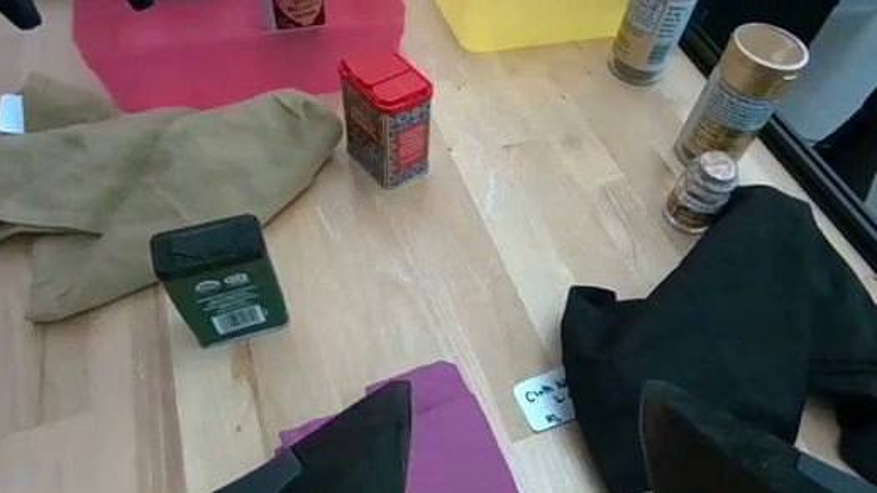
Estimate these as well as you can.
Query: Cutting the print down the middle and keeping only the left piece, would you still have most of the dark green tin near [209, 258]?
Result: Yes.
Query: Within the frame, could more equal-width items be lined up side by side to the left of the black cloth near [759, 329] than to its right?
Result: Yes.
